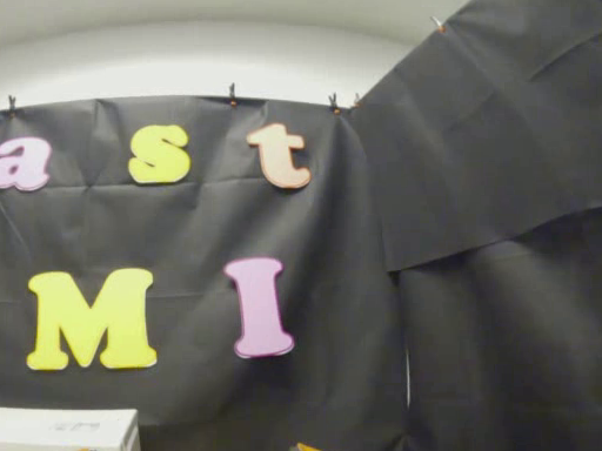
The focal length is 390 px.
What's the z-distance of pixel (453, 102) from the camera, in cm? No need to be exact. 100 cm.
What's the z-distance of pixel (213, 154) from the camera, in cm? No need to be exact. 124 cm.
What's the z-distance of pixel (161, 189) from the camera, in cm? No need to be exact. 111 cm.
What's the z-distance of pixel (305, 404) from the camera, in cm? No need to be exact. 96 cm.
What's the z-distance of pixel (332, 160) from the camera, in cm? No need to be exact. 133 cm.
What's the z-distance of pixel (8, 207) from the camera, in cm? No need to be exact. 91 cm.
